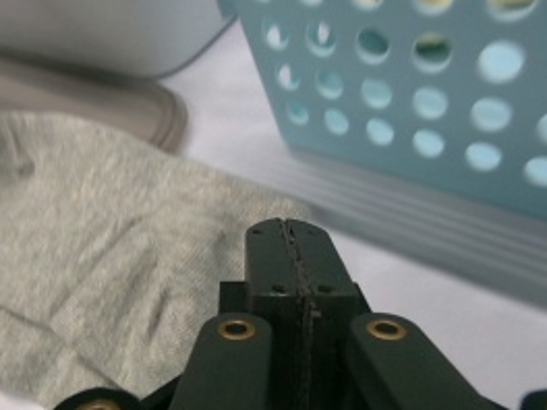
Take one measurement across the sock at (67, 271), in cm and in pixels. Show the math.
Physical size ~ 9.7 cm
Opposite edges: (19, 391), (125, 132)
Size in the image = sqrt((125 - 19)**2 + (391 - 132)**2) = 280 px
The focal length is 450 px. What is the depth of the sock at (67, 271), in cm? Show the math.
Distance = focal length * physical size / size in the image = 450 * 9.7 / 280 = 15.6 cm
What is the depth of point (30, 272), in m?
0.158
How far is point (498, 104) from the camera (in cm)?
10.6
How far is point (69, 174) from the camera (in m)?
0.175
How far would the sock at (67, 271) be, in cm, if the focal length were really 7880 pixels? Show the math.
Distance = focal length * physical size / size in the image = 7880 * 9.7 / 280 = 273.0 cm
